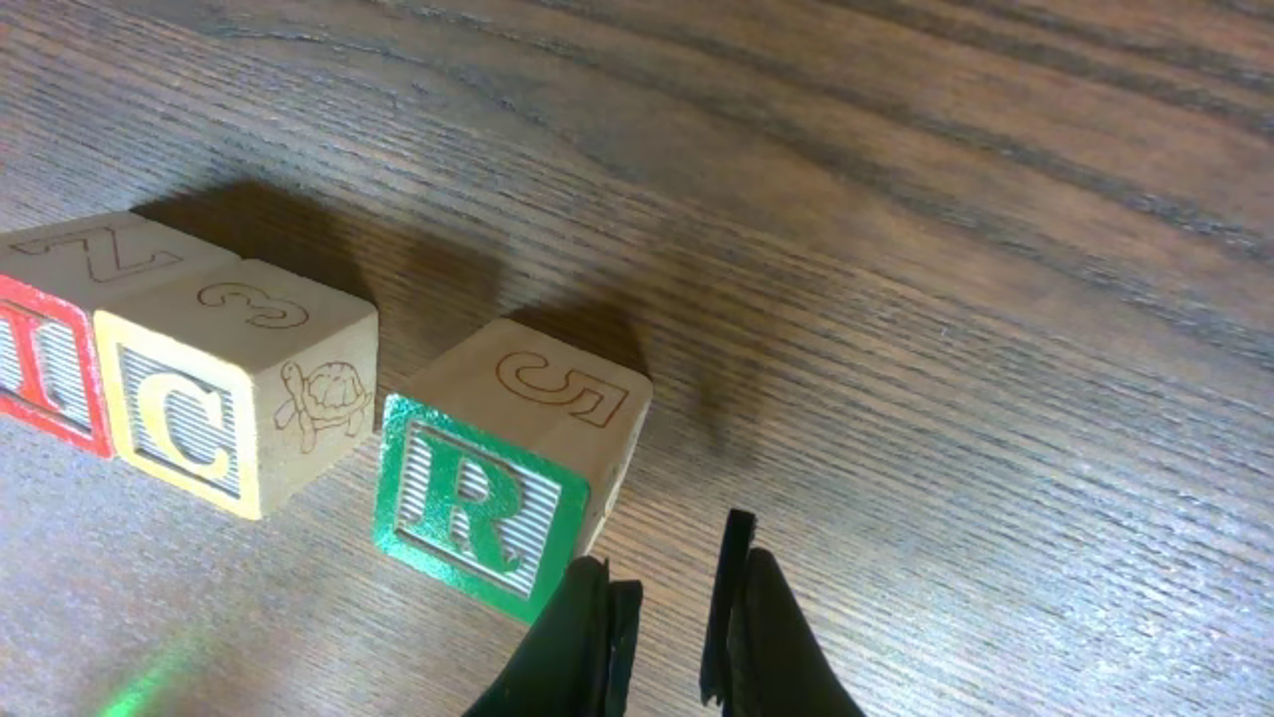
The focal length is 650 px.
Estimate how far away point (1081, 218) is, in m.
0.080
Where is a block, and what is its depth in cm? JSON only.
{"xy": [514, 419], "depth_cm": 8.9}
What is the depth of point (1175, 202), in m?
0.076
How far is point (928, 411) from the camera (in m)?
0.095
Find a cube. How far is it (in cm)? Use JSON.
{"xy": [86, 261], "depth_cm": 10.6}
